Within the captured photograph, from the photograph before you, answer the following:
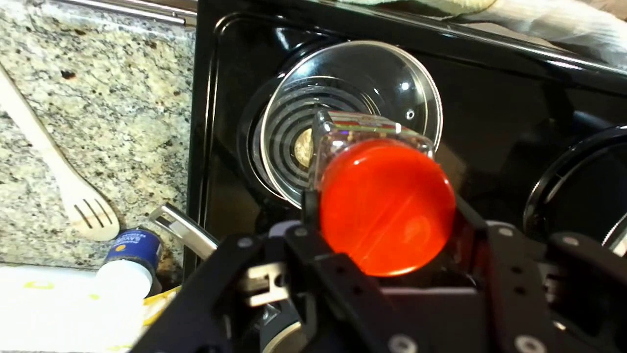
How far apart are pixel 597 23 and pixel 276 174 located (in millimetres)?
468

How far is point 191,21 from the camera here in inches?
15.94

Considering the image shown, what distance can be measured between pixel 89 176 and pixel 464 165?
1.607ft

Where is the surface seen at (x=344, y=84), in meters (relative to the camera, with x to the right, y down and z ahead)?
(0.031, -0.102, 0.393)

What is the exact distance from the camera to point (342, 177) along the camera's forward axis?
13.7 centimetres

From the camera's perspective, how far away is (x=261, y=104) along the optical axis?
39.4 cm

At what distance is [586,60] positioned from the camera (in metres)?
0.438

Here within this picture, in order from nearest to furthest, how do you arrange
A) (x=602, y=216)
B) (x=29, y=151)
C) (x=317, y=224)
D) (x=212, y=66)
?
(x=317, y=224), (x=212, y=66), (x=29, y=151), (x=602, y=216)

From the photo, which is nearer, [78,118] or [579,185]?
[78,118]

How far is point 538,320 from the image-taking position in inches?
2.97

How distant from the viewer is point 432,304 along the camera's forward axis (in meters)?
0.093

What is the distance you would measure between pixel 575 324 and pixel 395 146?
8.2 cm

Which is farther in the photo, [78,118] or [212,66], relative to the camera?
[78,118]

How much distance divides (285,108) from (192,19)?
14.6 cm

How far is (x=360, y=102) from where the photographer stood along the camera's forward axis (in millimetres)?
406

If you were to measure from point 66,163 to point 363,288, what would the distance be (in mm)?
483

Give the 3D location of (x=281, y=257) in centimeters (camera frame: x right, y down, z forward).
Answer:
(-1.1, 2.6, 11.8)

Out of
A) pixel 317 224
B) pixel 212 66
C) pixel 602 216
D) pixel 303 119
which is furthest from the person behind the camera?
pixel 602 216

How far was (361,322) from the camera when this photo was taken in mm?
75

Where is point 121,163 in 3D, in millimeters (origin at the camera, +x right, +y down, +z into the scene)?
(-251, -19, 463)

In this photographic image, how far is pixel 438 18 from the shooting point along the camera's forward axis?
0.457m

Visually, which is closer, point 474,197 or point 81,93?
point 81,93

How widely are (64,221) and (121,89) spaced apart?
0.211 m
